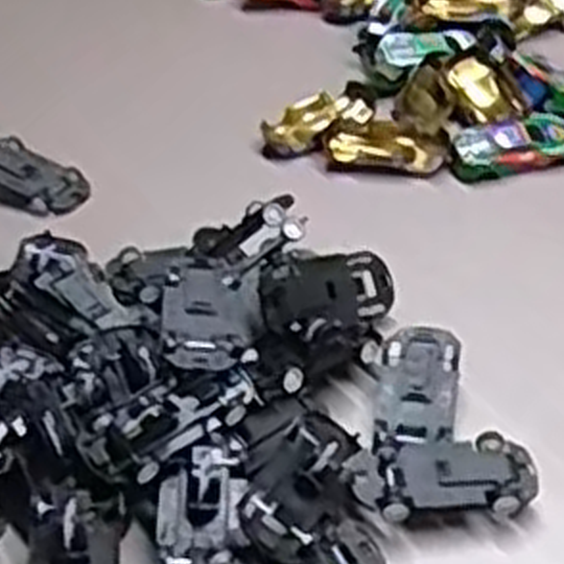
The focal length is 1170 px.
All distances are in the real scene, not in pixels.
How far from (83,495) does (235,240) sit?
0.139 metres

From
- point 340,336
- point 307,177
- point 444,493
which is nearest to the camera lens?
point 444,493

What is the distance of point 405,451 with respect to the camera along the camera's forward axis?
434mm

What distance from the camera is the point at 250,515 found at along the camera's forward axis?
396 millimetres

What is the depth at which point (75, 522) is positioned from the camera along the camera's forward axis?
0.403m

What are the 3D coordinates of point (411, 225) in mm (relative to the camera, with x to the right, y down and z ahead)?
(62, -27, 561)

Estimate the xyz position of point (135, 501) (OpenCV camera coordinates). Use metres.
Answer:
(-0.052, 0.078, 0.425)

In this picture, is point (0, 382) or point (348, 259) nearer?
point (0, 382)

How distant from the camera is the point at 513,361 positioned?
1.592 ft

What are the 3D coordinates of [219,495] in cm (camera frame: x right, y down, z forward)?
(-2.1, 7.4, 41.1)

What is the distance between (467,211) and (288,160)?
4.03 inches

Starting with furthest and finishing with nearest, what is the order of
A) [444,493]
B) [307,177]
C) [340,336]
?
[307,177] → [340,336] → [444,493]

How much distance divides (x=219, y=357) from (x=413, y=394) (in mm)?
77

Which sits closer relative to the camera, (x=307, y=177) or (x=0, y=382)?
(x=0, y=382)

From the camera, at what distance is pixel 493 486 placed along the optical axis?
411 millimetres

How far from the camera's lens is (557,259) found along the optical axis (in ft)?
1.753

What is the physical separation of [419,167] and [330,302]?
5.31 inches

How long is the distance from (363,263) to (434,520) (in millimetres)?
125

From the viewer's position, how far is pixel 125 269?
0.523 m

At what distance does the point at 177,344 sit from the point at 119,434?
4.3cm

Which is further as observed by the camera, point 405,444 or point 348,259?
point 348,259

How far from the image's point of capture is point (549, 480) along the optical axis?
427mm

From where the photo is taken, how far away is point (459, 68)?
0.639m
